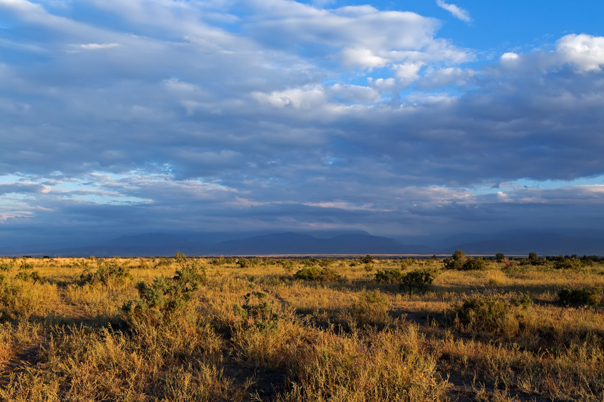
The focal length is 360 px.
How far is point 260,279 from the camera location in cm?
2003

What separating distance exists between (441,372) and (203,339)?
4.53 m

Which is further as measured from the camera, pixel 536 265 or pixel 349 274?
pixel 536 265

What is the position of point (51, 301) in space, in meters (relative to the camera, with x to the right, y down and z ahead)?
(-8.25, 3.34, 12.01)

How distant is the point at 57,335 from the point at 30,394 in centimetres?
304

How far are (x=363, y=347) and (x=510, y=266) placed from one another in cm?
3184

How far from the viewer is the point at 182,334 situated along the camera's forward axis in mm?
7357

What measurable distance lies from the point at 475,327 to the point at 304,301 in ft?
19.0

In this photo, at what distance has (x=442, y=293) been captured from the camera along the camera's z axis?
599 inches

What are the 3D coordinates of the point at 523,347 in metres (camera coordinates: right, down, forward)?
(4.72, 3.15, 7.63)

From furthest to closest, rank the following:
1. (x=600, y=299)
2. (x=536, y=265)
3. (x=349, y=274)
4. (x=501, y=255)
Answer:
(x=501, y=255) → (x=536, y=265) → (x=349, y=274) → (x=600, y=299)

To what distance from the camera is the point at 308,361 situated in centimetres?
569

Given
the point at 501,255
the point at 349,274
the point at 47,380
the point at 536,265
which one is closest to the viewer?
the point at 47,380

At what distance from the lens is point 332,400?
4458mm

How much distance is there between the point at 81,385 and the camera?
17.5 feet

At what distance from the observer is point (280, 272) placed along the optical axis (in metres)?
25.9

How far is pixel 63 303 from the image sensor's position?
12.0 m

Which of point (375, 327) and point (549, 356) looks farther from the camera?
point (375, 327)

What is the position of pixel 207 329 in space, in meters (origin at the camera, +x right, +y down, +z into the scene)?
(-1.99, 2.73, 7.59)

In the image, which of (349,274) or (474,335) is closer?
(474,335)

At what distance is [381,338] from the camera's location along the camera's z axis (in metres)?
7.11

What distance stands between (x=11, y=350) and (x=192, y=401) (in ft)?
14.8

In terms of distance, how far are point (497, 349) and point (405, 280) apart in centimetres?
1011
